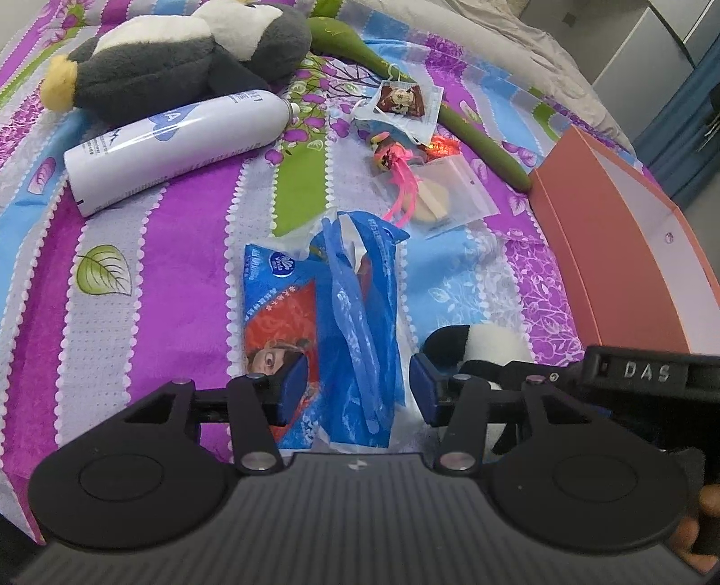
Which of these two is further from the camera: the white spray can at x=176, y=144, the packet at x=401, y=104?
The packet is further away.
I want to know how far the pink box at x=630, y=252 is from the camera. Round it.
It's about 24 centimeters away.
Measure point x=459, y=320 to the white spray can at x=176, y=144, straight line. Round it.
Approximately 27 centimeters.
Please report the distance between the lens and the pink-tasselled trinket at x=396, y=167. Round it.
It's 29 centimeters away.
